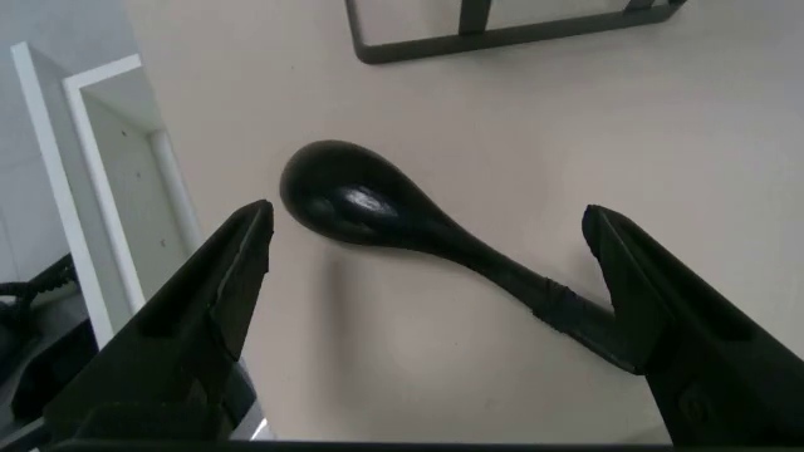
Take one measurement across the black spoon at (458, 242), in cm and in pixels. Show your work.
True size ≈ 13.8 cm
Edges: (287, 166), (591, 301)
Apparent size = √((591 - 287)² + (301 - 166)²) = 333 px
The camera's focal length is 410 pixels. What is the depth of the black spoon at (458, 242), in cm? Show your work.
Depth = focal length · true size / apparent size = 410 · 13.8 / 333 = 17.0 cm
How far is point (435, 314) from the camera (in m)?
0.178
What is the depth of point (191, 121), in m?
0.184
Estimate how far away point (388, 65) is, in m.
0.198
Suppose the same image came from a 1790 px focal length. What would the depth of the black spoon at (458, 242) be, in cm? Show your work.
Depth = focal length · true size / apparent size = 1790 · 13.8 / 333 = 74.2 cm
